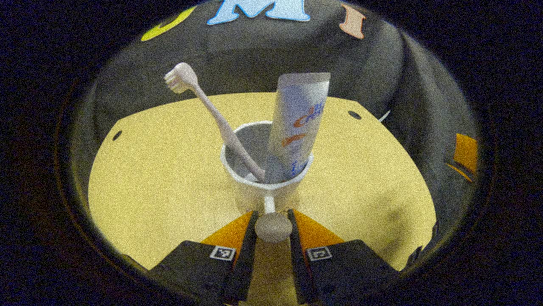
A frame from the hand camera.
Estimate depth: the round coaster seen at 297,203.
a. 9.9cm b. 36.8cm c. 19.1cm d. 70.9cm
c.
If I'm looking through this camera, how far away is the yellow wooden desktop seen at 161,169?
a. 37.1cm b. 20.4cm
b.
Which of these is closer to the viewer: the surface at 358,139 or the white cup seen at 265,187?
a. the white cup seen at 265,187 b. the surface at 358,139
a.
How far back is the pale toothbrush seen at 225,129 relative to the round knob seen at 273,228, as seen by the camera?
2.5cm
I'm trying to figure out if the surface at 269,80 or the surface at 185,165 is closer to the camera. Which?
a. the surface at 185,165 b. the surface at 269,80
a.
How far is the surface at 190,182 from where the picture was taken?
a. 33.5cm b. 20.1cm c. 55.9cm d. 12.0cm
b.
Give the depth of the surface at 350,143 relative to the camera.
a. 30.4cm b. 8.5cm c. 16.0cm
a.
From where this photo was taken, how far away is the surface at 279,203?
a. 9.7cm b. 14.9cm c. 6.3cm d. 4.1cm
b.
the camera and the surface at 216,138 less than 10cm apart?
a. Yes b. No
b.
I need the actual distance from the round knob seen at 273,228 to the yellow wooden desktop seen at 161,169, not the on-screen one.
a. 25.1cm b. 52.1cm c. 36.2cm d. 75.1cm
a.
